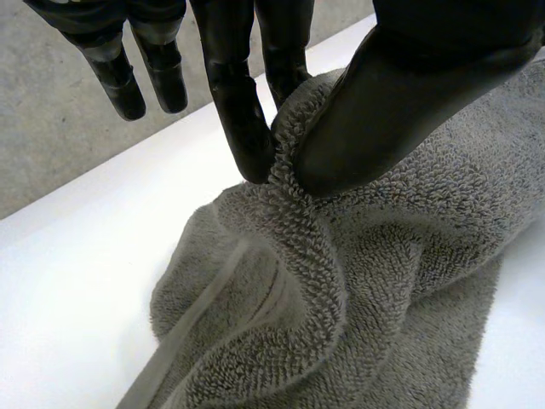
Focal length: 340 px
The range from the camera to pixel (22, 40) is 20.9 in.
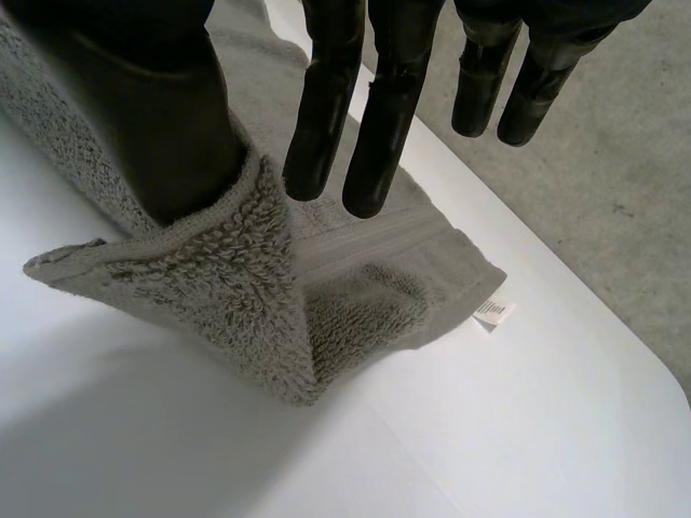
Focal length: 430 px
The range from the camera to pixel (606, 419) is 14.7 in.
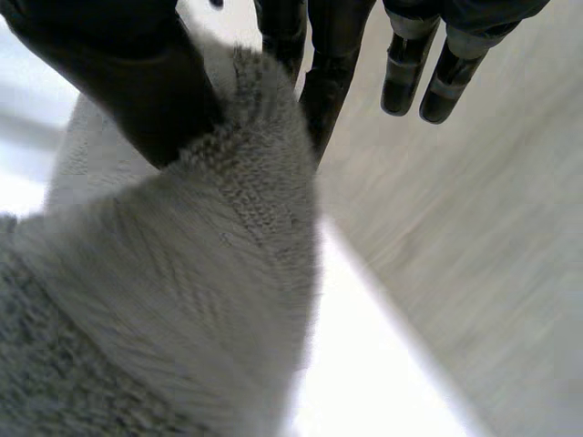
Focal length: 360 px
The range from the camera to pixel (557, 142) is 21.0 in.
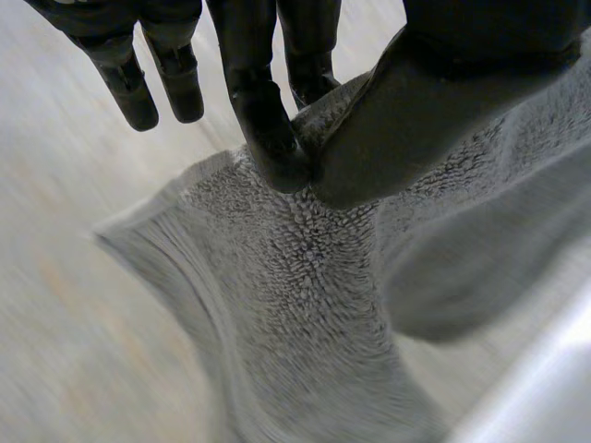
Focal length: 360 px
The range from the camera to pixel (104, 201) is 24.2 in.
